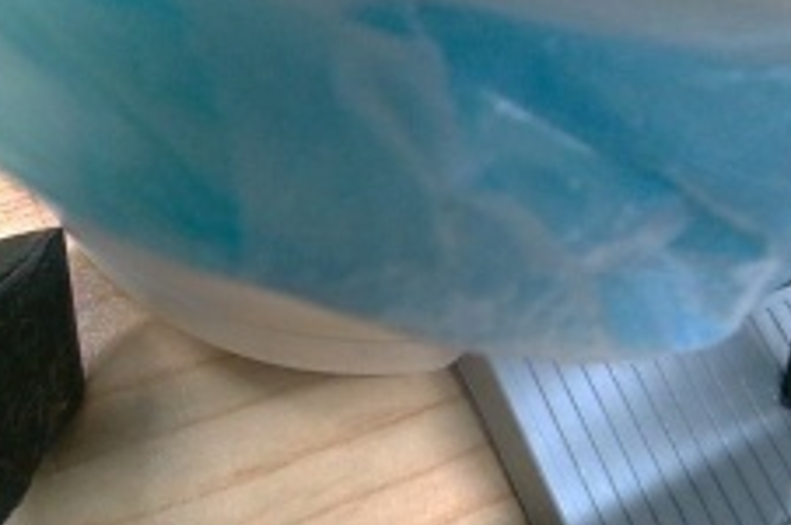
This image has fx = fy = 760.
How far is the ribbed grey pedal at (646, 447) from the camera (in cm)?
9.1
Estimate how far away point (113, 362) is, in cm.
10.1
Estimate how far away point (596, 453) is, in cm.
9.5
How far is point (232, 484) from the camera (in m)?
0.095
